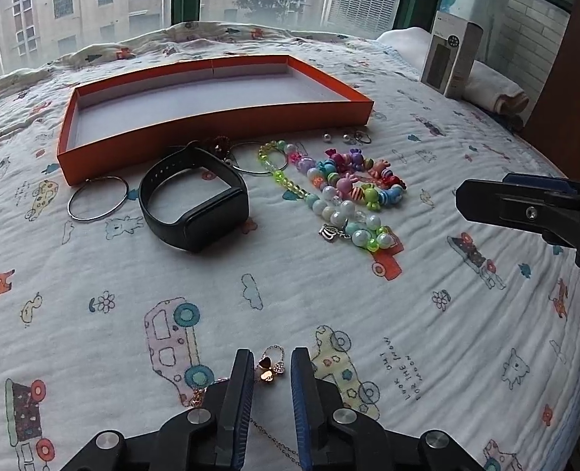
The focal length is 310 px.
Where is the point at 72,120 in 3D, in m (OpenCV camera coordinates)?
(-0.221, -0.129, 0.241)

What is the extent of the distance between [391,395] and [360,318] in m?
0.043

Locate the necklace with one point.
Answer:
(271, 369)

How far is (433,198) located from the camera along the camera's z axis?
23.9 cm

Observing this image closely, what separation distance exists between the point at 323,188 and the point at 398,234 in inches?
2.42

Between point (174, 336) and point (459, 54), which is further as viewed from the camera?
point (459, 54)

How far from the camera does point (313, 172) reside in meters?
0.222

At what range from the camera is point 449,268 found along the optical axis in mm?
183

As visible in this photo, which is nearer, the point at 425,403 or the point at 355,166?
the point at 425,403

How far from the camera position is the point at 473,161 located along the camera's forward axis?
318 millimetres

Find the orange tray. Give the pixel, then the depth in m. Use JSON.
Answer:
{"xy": [218, 124], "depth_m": 0.233}

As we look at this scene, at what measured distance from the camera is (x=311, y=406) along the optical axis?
0.070 meters

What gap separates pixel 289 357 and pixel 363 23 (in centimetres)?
92.4

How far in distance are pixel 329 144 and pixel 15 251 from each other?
0.272 meters

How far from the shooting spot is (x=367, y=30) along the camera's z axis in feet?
2.357

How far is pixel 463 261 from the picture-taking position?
19.0 centimetres

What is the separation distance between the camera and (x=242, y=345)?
13.0cm

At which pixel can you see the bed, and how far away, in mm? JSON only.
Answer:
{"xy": [75, 320], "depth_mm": 123}

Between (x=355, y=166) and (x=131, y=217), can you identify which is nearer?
(x=131, y=217)

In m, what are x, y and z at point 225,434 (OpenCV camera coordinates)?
(-0.015, 0.046, 0.059)
